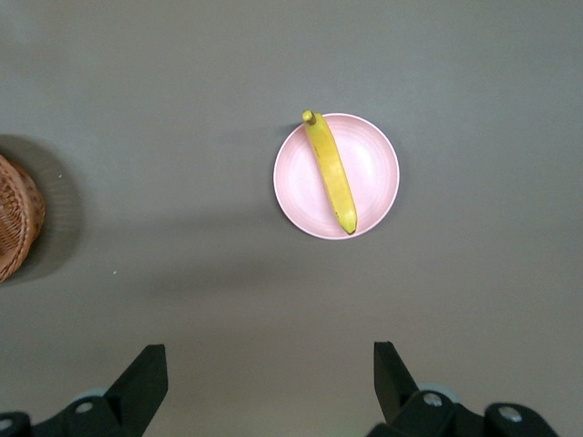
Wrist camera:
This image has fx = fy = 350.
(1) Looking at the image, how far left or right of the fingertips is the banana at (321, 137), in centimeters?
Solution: Looks like 5.5 centimeters right.
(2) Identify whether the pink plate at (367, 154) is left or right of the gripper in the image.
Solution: I'm going with right.
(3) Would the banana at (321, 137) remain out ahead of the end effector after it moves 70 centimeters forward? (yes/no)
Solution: no
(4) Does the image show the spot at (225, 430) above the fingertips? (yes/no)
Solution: No.
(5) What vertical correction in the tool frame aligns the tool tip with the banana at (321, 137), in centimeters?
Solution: Shift 14.0 centimeters up.
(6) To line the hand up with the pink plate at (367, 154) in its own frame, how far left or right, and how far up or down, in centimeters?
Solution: It's 13.1 centimeters right and 11.7 centimeters up.
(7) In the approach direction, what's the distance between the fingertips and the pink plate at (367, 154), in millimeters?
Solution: Estimated 408 millimeters.
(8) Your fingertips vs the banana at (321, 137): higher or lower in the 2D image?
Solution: The fingertips are lower in the 2D image.
